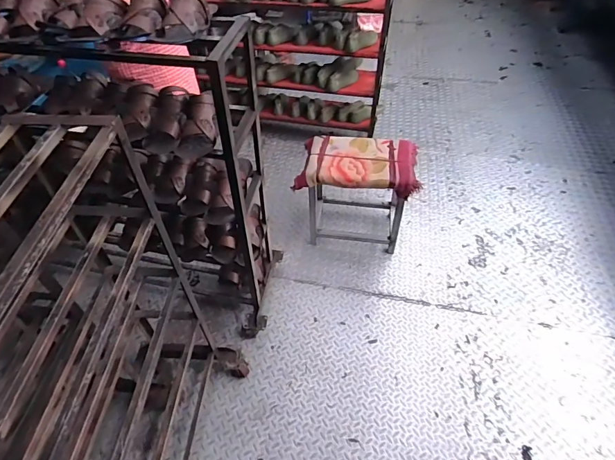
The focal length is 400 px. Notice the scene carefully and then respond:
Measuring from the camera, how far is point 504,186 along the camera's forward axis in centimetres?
227.1

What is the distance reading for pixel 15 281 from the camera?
471mm

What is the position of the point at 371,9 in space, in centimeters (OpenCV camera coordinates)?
(28.9, -101.6, 175.4)

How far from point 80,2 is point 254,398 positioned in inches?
54.51

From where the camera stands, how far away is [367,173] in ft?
5.308

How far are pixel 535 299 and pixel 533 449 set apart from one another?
61.7cm

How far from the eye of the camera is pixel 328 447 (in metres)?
1.440

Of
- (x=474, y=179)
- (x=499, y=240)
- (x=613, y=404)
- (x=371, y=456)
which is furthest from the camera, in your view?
(x=474, y=179)

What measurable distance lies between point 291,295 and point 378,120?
1414 mm

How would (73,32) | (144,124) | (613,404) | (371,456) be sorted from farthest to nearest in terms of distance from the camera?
(613,404)
(371,456)
(144,124)
(73,32)

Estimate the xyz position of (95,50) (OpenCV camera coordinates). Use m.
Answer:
(-0.483, -0.410, 0.827)

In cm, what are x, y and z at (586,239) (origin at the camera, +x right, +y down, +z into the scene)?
(134.7, 3.2, 206.3)

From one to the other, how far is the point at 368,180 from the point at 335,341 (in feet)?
2.188

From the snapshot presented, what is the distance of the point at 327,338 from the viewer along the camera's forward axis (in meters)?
1.673

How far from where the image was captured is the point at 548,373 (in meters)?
1.667

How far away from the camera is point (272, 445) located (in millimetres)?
1438

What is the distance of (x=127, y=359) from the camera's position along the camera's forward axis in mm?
1276

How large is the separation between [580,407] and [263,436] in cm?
115.8

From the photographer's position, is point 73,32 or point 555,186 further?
point 555,186

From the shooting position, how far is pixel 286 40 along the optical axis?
2.002m

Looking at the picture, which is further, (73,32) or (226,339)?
(226,339)

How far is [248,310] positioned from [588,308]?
57.38 inches

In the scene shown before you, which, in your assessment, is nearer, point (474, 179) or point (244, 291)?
point (244, 291)
